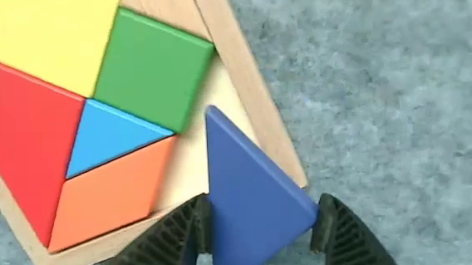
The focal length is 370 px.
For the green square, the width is 3.7 centimetres.
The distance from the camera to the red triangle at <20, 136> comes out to 15.2 centimetres.
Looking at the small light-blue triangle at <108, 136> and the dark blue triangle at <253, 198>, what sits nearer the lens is the dark blue triangle.
